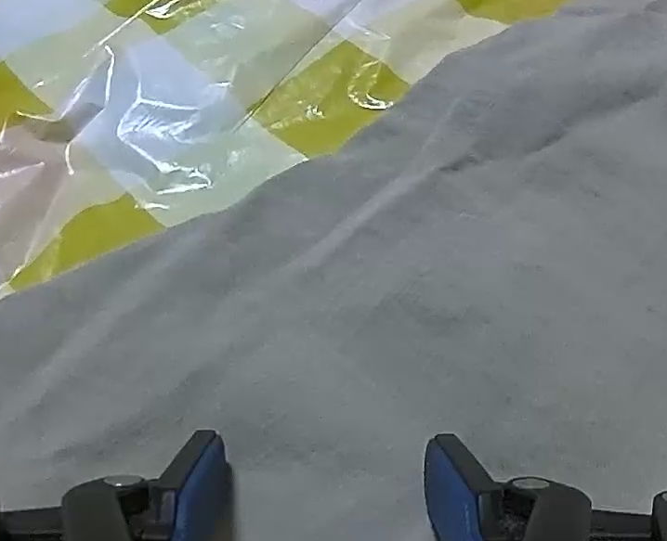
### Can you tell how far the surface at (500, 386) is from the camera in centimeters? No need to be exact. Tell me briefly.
Around 15 cm.

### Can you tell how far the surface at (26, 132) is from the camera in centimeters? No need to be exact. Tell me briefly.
Around 25 cm.

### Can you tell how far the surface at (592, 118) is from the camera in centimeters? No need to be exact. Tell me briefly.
Around 21 cm.

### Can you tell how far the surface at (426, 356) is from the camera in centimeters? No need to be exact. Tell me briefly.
Around 16 cm.

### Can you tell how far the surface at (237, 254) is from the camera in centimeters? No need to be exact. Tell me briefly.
Around 18 cm.

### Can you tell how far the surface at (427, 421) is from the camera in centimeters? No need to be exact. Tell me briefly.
Around 15 cm.

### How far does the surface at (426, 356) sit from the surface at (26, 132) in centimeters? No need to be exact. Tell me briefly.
About 18 cm, straight-line.

